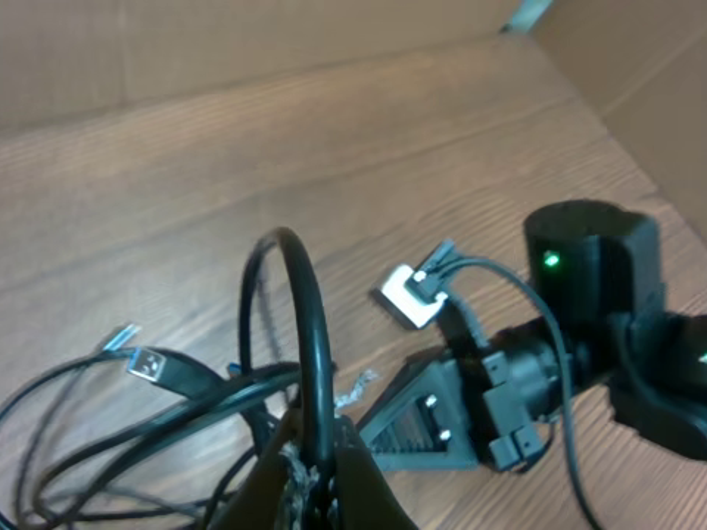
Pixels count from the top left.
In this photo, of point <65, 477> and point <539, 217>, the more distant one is point <65, 477>.
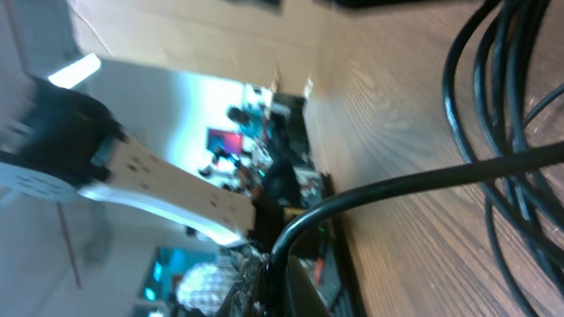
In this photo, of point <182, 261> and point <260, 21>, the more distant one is point <182, 261>.
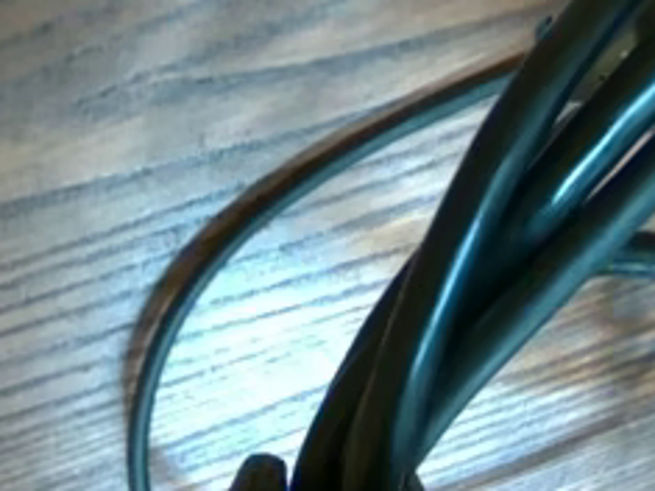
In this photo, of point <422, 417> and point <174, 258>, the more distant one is point <174, 258>.
